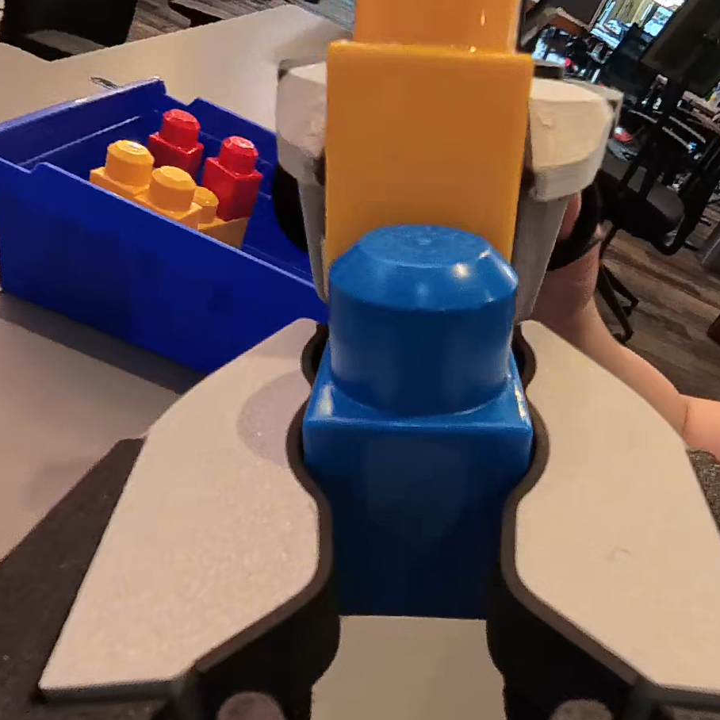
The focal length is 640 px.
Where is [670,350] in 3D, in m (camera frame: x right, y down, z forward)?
(1.393, -0.042, 2.687)

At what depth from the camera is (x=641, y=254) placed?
3735 mm

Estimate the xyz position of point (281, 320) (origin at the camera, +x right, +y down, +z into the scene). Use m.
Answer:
(-0.042, -0.023, 0.388)

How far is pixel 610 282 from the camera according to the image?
2.60 metres

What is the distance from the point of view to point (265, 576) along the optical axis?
0.242 ft

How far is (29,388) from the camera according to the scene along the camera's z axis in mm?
375

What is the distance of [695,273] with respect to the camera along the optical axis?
3883mm

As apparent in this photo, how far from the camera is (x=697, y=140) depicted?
241.0 centimetres

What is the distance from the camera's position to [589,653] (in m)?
0.06

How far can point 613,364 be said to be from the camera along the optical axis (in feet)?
1.26

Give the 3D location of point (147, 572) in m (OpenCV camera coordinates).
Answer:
(-0.023, 0.024, 0.076)

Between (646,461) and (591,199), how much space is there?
11.8 cm

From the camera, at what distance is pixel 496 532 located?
94 millimetres
